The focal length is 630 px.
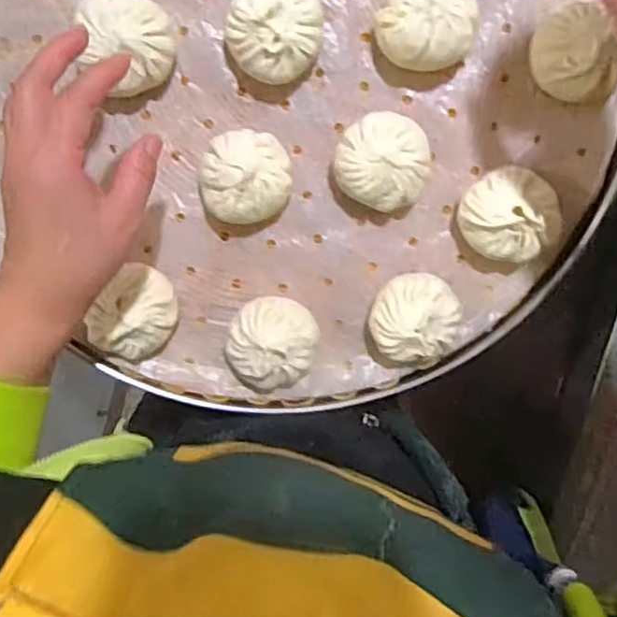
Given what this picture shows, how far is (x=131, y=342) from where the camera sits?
0.458m

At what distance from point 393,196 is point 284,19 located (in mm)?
140

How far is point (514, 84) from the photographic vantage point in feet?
1.483

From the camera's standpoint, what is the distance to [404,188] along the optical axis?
0.431 metres

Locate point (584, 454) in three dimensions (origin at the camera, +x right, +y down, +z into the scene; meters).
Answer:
(0.243, 0.122, 0.574)

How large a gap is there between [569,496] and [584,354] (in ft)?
0.413

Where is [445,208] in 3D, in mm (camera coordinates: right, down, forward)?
(105, -80, 474)

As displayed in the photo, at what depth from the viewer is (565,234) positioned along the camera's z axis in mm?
478

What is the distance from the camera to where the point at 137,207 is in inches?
13.96

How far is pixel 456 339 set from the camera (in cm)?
49.5

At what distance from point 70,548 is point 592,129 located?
1.406 feet

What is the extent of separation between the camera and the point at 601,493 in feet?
1.869

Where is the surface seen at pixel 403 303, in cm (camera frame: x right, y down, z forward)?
(6.8, -0.8, 45.4)

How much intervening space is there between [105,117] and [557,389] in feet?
1.563

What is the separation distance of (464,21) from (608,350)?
308mm

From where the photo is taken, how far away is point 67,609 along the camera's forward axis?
247 millimetres

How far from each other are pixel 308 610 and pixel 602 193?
14.57 inches

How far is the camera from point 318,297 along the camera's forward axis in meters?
0.487
